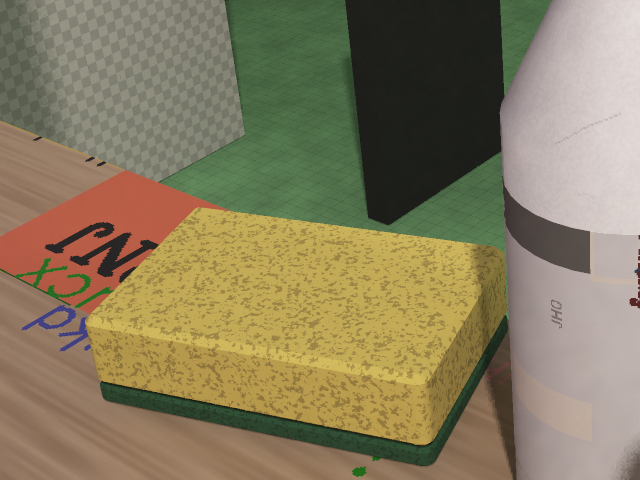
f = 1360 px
Of the sponge at column 305, row 331 and the spot at column 629, row 193, the more remote from the camera is the sponge at column 305, row 331.
Of the spot at column 296, row 371 and the spot at column 24, row 102, the one with the larger depth is the spot at column 24, row 102.
The spot at column 542, row 12 sits 87.8 inches from the camera.
Measured in 3D, the distance from the spot at column 362, row 433 to the sponge at column 305, row 331 is 1.2 inches.
The spot at column 515, row 294 appears at a camera distance of 11.8 inches.
Seen from the camera, the spot at column 587, row 245 lies at a depth of 10.8 inches.
